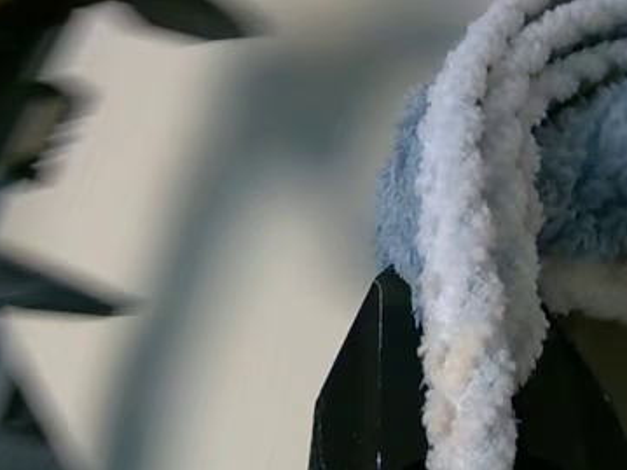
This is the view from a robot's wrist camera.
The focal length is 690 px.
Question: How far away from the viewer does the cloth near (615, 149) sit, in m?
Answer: Approximately 0.108m.

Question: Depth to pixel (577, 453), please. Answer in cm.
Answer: Approximately 7.5cm.

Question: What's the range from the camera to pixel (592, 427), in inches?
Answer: Approximately 3.1in.

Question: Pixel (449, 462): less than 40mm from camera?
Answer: No.

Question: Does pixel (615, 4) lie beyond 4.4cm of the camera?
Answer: Yes.

